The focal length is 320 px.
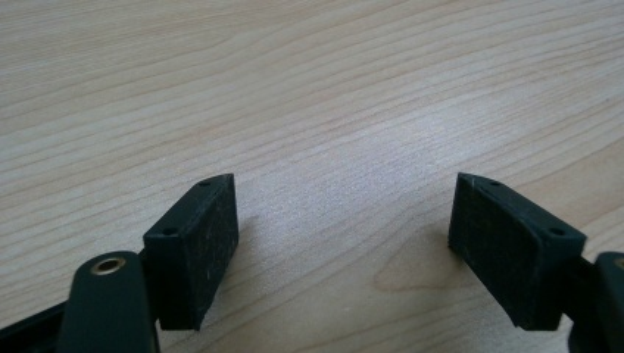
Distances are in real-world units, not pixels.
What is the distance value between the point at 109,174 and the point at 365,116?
10.2 centimetres

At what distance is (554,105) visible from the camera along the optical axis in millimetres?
134

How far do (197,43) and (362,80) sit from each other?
0.082 m

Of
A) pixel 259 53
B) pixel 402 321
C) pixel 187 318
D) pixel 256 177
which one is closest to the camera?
pixel 187 318

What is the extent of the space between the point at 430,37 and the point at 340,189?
95 millimetres

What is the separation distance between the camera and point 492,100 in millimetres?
136

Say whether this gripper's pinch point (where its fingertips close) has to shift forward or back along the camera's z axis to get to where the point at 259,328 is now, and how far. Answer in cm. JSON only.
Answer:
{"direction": "back", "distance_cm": 2.0}

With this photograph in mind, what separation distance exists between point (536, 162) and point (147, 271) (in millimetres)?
134

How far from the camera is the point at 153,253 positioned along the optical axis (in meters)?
0.062

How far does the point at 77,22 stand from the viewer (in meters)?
0.163

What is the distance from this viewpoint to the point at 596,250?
104 millimetres

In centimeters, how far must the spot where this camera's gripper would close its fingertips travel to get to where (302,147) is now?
2.6

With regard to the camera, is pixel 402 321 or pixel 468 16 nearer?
pixel 402 321

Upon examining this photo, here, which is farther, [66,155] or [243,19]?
[243,19]

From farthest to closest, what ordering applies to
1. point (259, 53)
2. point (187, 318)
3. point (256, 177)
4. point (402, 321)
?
point (259, 53)
point (256, 177)
point (402, 321)
point (187, 318)

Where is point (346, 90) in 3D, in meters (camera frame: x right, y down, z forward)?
(0.015, -0.038, 0.139)

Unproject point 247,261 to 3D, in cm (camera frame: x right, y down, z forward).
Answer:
(-2.1, 2.7, 10.4)

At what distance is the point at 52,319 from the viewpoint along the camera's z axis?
0.058 meters

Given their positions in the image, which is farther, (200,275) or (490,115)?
(490,115)

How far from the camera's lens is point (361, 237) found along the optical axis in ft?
0.352

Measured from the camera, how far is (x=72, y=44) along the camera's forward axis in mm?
155

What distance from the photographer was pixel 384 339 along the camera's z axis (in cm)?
9.2

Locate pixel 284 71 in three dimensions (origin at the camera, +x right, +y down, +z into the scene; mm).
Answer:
(-12, -48, 145)

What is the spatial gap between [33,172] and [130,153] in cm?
3.6

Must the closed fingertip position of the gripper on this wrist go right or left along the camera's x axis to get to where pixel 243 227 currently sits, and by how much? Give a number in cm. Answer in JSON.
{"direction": "left", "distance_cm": 3.3}

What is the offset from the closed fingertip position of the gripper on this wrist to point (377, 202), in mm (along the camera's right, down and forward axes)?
(14, 2, 0)

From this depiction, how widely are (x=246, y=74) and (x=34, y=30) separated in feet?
0.375
